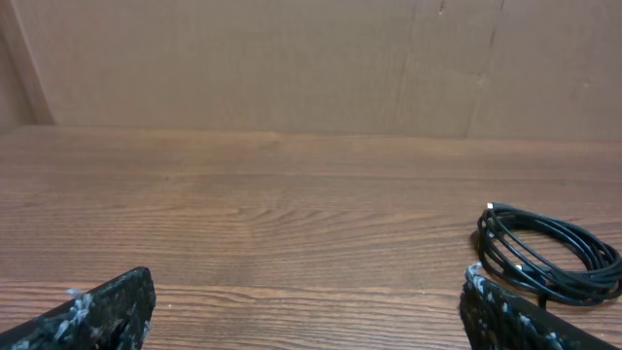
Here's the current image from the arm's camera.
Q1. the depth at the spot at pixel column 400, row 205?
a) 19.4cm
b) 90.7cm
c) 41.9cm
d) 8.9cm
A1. c)

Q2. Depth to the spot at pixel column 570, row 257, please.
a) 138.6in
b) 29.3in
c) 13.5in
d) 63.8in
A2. c)

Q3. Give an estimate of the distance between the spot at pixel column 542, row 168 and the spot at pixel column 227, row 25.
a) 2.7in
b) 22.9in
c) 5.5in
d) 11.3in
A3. b)

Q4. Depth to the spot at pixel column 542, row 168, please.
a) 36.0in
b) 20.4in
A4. b)

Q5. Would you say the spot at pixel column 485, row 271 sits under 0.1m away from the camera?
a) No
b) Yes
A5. a)

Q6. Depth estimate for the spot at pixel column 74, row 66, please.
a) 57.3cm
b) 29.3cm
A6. a)

